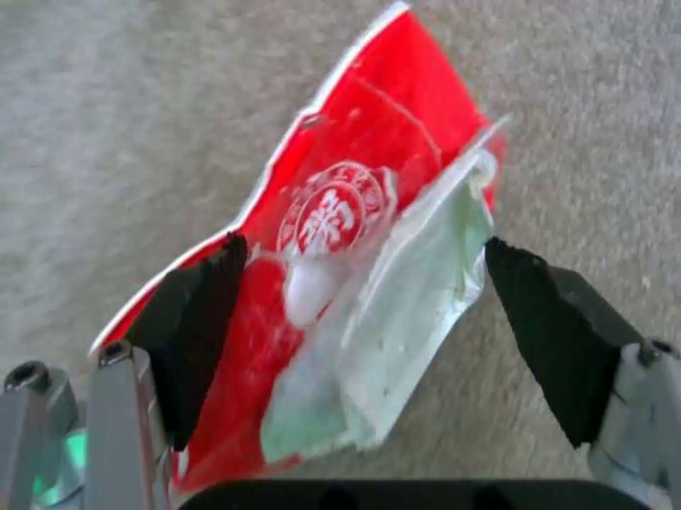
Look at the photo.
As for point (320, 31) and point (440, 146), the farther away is point (320, 31).
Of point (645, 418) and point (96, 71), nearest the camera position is point (645, 418).
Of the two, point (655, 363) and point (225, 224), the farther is point (225, 224).
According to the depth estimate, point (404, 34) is 16.5 centimetres from the camera.
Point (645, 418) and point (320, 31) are 16.8 centimetres apart.
